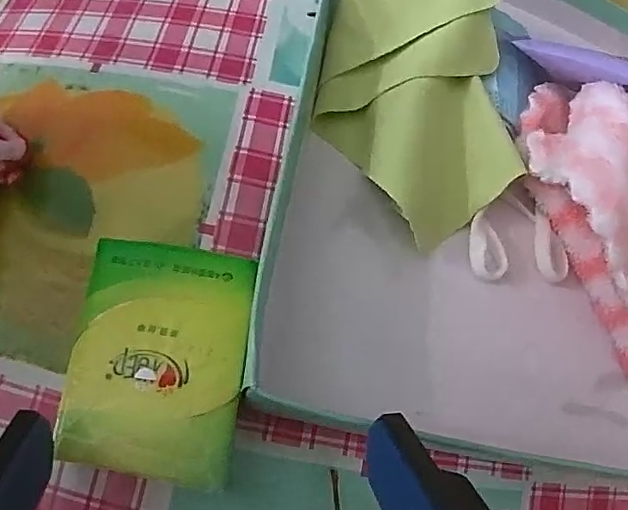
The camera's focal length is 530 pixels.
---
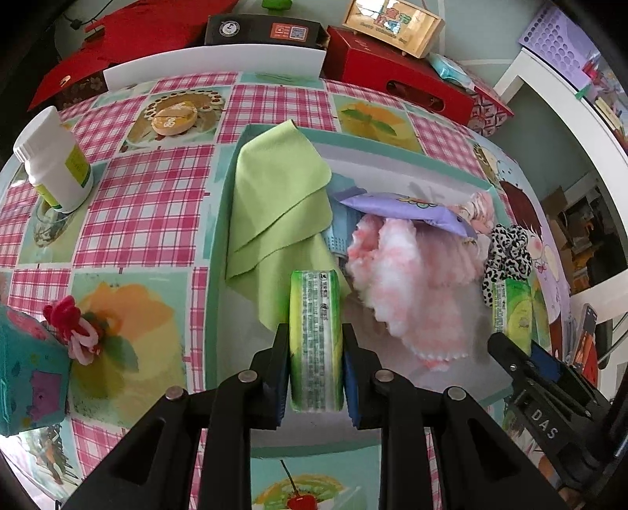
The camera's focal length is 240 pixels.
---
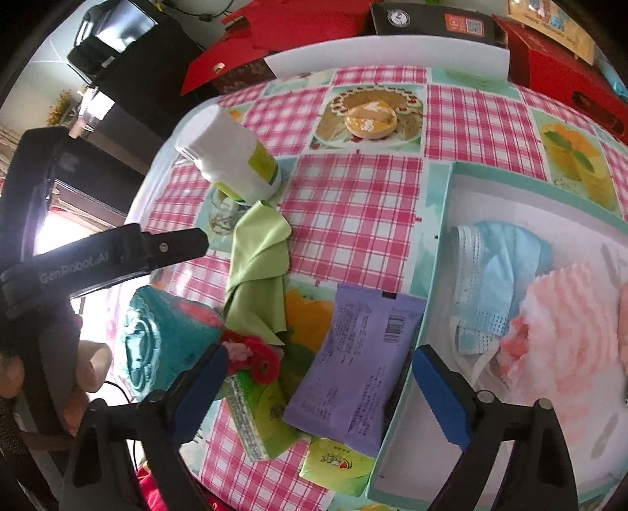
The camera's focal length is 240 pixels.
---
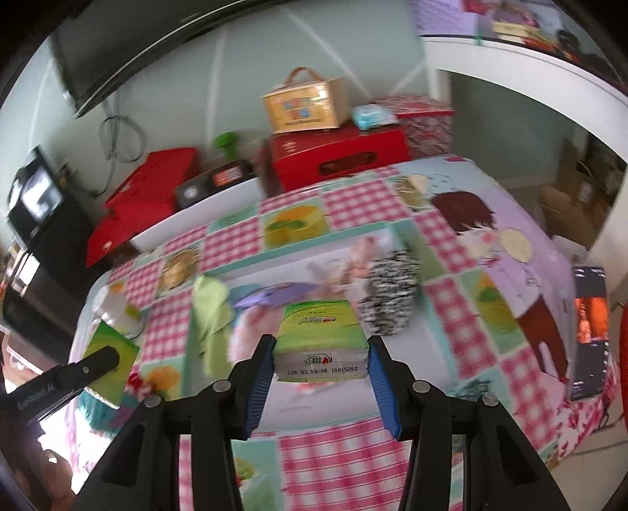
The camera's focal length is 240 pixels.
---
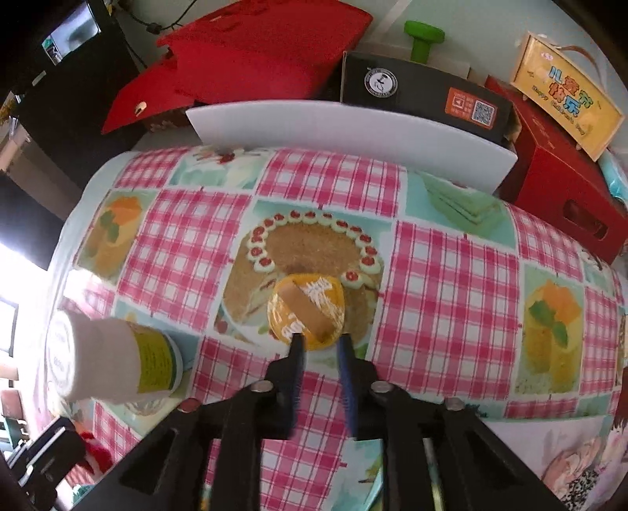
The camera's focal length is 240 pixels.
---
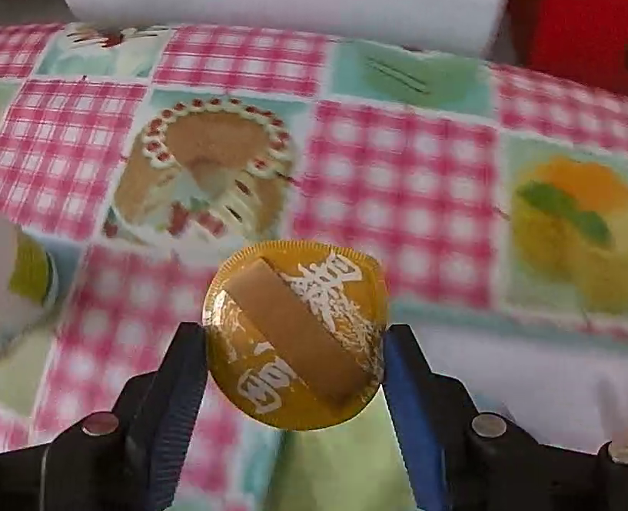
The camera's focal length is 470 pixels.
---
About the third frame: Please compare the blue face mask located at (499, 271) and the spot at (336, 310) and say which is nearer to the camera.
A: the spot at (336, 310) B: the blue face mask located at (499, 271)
B
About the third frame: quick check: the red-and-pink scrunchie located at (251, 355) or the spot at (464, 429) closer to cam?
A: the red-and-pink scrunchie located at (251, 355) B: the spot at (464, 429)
B
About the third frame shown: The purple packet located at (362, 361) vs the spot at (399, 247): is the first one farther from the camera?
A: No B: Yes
A
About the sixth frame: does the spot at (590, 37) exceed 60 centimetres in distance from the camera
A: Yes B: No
B
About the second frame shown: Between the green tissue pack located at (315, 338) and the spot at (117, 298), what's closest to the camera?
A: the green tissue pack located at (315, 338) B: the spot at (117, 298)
A
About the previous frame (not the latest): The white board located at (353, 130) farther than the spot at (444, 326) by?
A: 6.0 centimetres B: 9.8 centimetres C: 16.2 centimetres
A
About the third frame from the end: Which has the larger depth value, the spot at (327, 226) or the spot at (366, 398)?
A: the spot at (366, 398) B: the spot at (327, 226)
B
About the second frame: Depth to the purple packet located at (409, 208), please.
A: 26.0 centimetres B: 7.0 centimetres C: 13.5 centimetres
C
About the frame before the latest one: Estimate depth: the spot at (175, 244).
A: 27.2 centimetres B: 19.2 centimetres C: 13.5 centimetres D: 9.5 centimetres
B
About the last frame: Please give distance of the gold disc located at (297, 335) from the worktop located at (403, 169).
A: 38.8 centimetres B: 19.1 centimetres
B
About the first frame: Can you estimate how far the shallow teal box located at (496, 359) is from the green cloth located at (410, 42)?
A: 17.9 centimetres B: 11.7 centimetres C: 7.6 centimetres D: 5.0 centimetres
B
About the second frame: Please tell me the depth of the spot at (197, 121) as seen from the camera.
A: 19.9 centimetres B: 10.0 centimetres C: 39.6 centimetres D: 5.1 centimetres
A
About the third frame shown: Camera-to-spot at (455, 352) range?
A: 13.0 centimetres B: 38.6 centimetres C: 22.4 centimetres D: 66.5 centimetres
A
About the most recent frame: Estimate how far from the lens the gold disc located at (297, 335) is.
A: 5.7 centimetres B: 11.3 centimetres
B
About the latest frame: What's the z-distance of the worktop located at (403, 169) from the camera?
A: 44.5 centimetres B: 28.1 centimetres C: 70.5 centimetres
B
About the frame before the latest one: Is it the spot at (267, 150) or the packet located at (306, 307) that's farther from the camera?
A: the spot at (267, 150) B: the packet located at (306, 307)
A
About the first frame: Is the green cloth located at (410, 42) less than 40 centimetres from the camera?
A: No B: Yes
B
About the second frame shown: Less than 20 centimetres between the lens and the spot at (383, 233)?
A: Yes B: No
A
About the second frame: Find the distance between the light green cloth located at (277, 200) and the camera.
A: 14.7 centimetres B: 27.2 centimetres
A
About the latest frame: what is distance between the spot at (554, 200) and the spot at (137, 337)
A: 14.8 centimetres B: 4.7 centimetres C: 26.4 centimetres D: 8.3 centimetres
C
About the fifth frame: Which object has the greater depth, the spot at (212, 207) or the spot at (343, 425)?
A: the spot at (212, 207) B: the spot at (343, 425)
A
